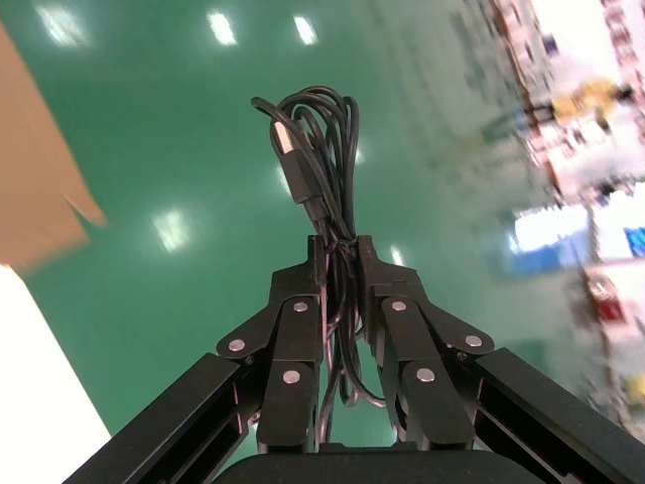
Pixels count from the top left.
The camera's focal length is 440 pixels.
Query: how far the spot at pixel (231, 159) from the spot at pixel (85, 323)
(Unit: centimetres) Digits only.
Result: 31.7
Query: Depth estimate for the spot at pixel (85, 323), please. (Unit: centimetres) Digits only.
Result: 40.9
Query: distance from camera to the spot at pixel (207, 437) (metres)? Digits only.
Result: 0.087
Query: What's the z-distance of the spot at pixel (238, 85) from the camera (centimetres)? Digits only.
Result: 69.8
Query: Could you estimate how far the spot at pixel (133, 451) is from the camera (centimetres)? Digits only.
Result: 7.3
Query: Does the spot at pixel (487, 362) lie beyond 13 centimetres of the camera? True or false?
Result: False.
